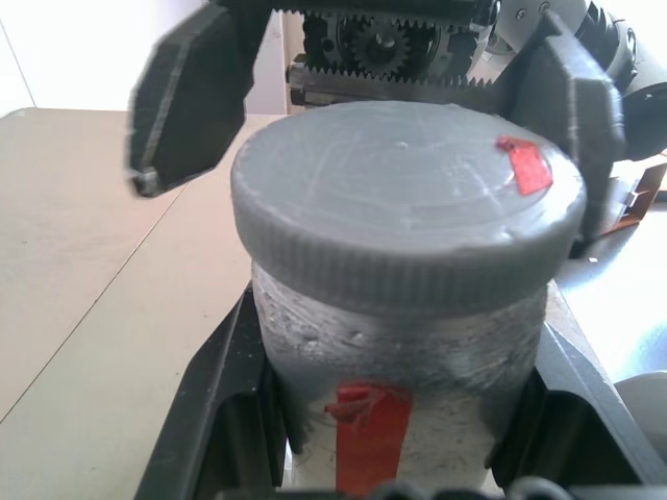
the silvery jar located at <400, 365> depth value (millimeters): 54
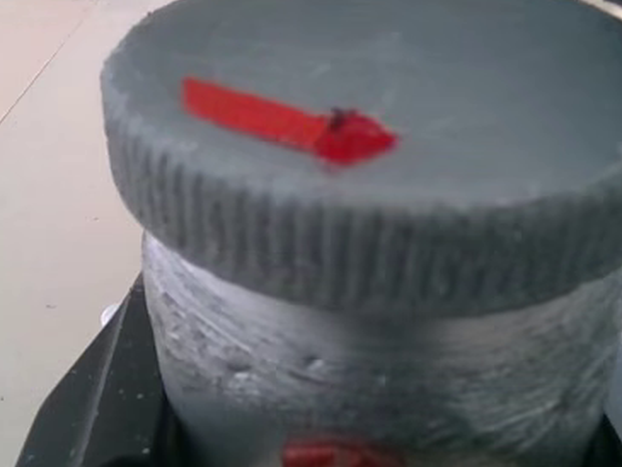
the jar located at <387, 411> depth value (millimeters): 55
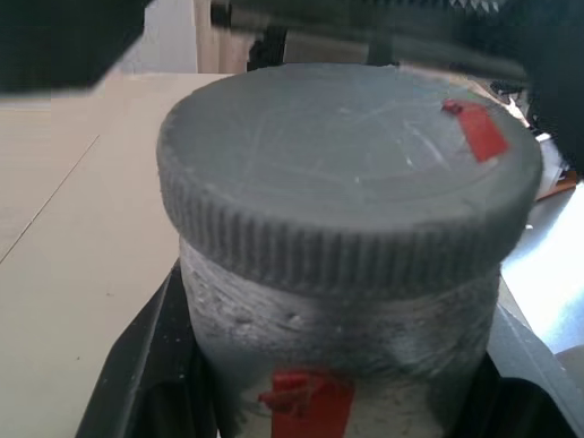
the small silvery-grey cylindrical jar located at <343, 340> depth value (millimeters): 53
